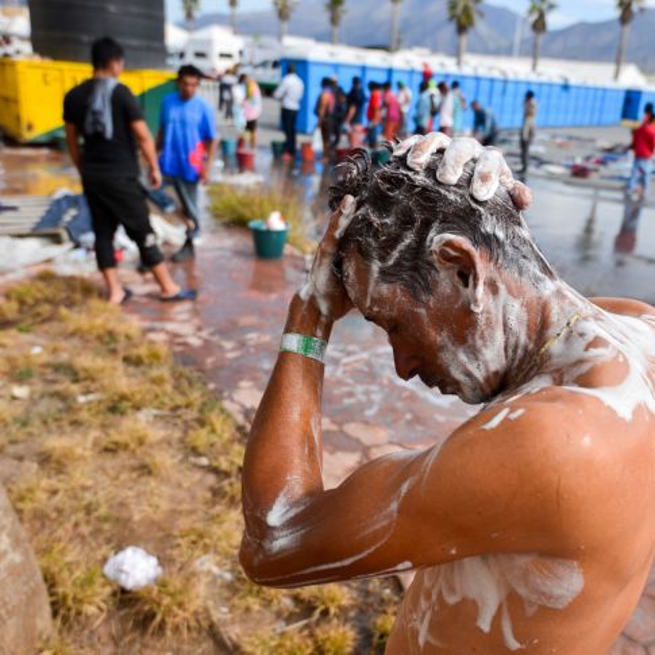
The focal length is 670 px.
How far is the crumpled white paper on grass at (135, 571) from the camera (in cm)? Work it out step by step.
Edge pixels: (102, 568), (162, 568)
True size ≈ 25.1 cm
Size in pixels = 162 - 102 = 60 px
Distance = focal length * true size / size in pixels = 670 * 25.1 / 60 = 280.3 cm
